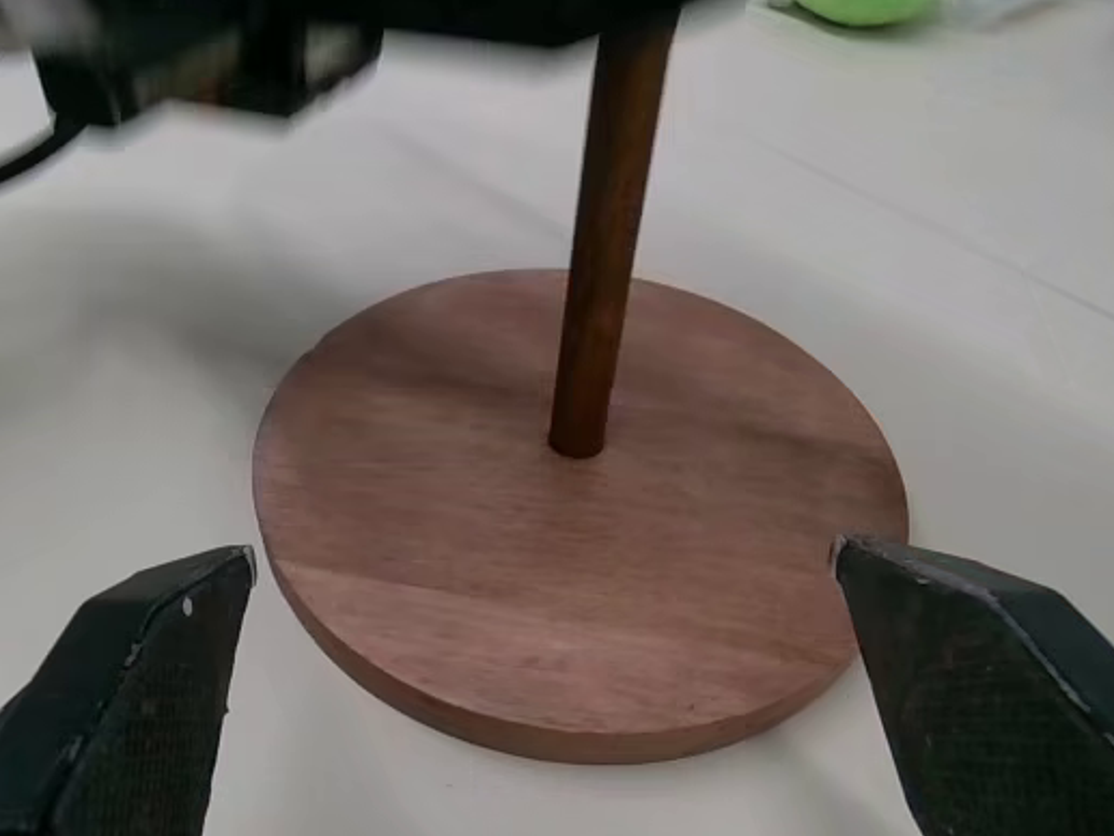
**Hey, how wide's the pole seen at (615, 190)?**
The physical width of the pole seen at (615, 190) comes out to 0.4 inches.

